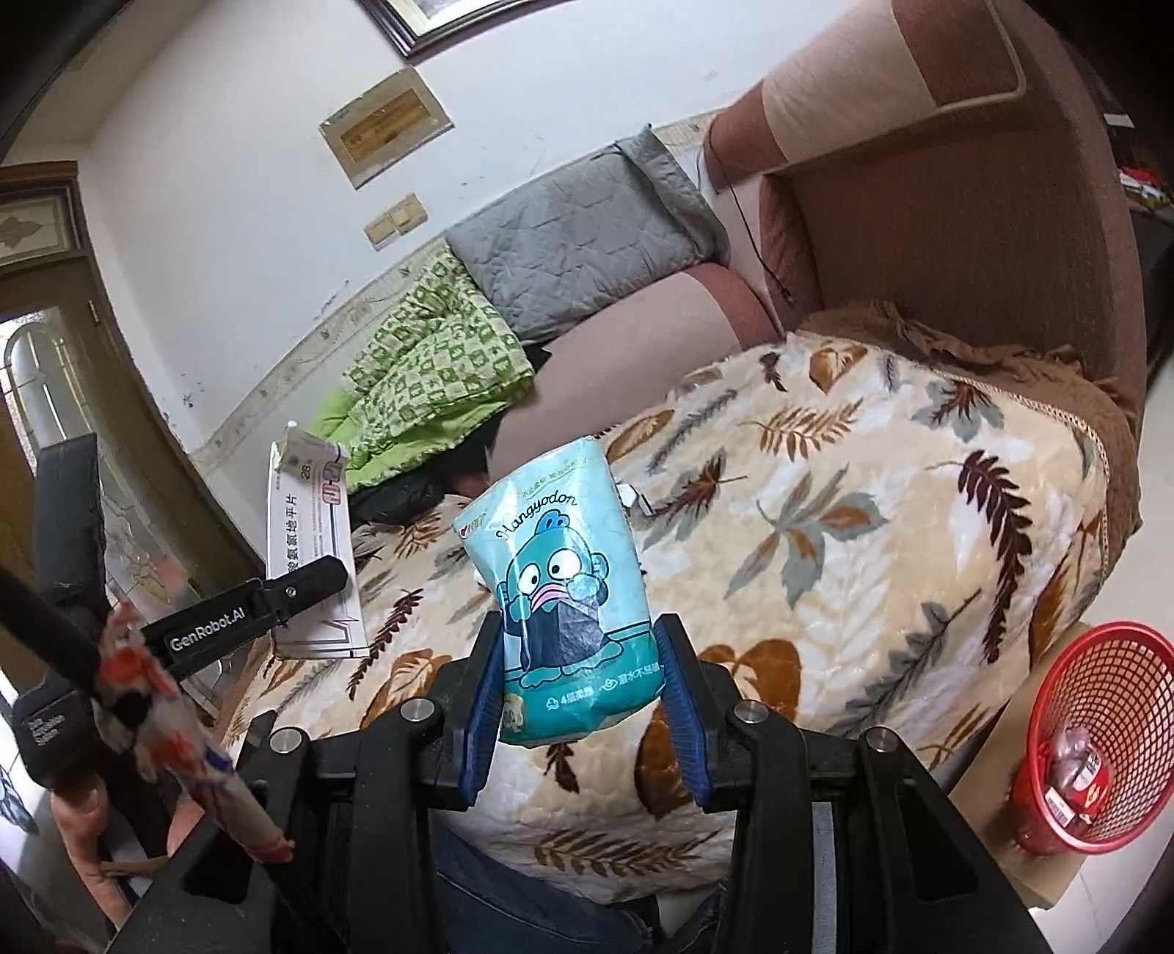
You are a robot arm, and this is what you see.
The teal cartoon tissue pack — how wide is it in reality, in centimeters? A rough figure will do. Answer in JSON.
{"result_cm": 4}
